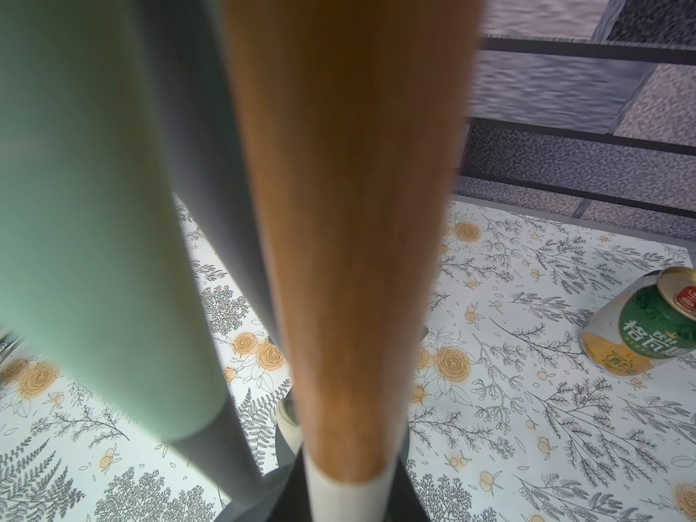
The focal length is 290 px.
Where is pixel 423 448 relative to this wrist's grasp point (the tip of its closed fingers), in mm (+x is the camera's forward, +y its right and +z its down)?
(205, 78, 128)

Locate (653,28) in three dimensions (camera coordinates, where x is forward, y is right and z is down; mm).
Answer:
(328, 334, -238)

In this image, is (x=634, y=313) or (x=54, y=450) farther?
(x=54, y=450)

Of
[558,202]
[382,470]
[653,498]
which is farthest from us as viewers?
[558,202]

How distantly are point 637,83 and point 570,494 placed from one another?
0.44 m

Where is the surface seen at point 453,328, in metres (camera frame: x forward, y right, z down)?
(0.375, 0.133, 0.080)

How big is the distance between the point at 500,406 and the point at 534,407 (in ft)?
0.12

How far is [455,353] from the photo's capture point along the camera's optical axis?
1.168ft

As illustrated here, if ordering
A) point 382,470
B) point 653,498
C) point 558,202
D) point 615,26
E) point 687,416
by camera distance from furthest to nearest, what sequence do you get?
point 558,202, point 615,26, point 687,416, point 653,498, point 382,470

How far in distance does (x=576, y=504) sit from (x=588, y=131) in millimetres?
422

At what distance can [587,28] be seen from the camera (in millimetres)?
345

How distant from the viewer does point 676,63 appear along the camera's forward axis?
33.9cm

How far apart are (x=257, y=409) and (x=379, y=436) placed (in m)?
0.31

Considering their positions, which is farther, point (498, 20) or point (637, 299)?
point (498, 20)

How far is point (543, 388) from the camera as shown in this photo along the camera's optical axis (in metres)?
0.33

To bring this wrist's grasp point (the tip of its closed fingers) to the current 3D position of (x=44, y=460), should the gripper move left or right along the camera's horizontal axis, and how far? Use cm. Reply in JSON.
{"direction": "left", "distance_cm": 32.5}

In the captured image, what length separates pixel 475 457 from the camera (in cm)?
29.4

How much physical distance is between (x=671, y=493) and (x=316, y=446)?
0.41 m

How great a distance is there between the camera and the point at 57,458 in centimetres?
30.5

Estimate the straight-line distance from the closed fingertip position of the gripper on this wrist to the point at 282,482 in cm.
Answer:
7.9

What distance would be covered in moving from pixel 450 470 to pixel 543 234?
1.150ft

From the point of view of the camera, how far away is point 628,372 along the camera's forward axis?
1.041 ft

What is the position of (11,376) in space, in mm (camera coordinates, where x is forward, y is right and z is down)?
(359, -425, 135)

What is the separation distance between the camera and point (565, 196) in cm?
48.8

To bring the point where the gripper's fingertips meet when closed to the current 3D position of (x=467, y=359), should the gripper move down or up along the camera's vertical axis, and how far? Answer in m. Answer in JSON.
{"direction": "down", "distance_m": 0.058}

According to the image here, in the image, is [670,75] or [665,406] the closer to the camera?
[665,406]

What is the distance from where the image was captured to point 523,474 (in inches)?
11.23
